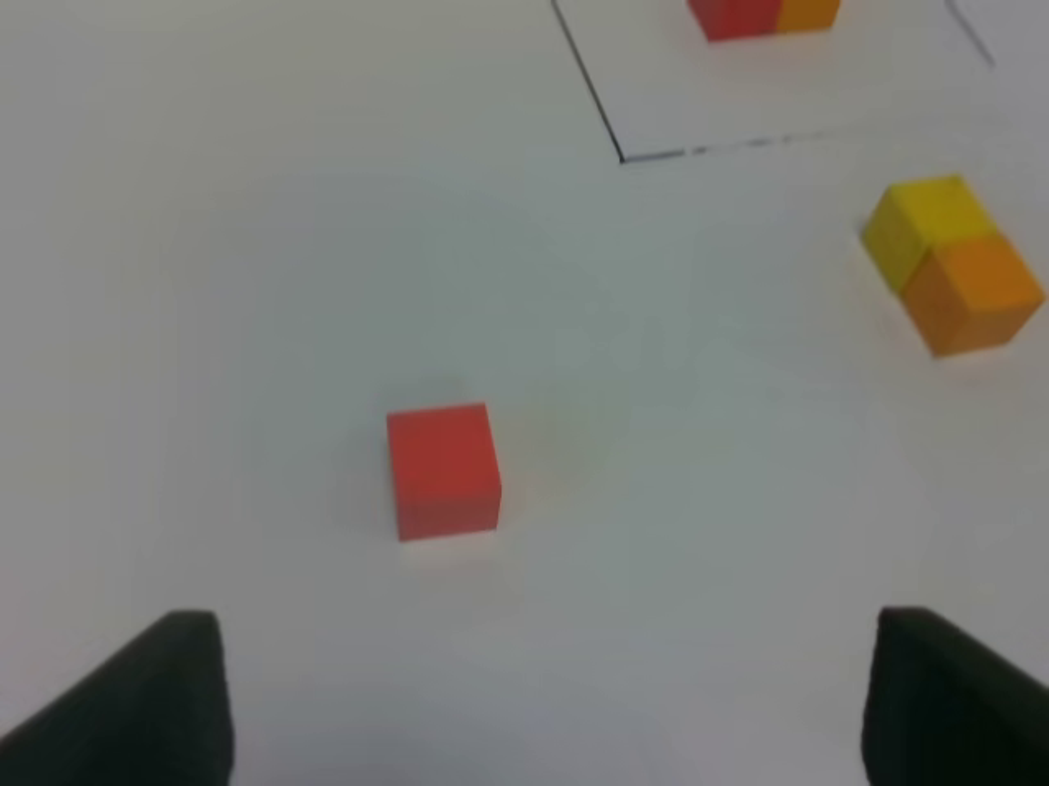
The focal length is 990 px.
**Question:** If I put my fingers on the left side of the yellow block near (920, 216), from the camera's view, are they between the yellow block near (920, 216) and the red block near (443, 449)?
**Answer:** yes

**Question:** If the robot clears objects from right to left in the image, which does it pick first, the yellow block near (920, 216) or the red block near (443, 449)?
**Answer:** the yellow block

